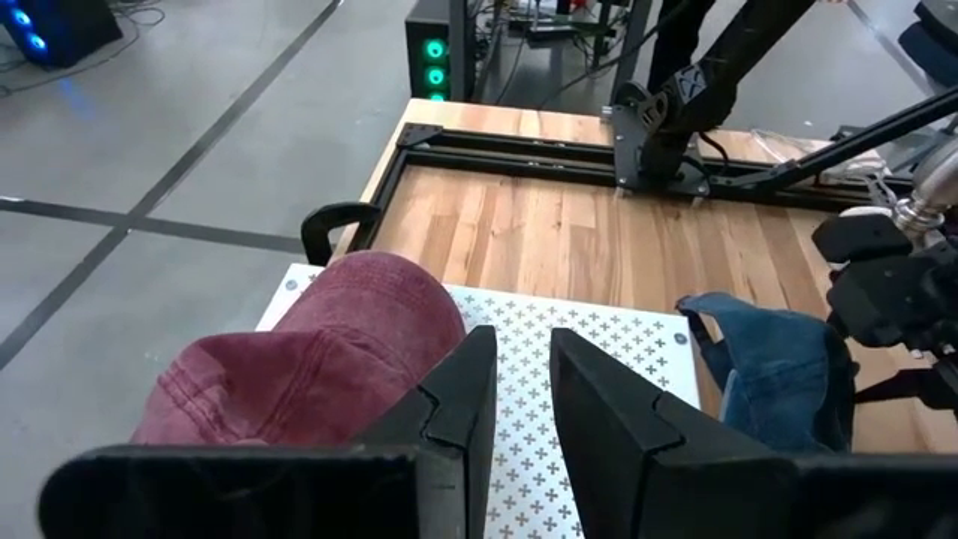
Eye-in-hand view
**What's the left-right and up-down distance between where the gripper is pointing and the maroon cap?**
Left by 11.2 centimetres, then down by 8.9 centimetres

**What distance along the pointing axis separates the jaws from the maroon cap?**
About 12.7 centimetres

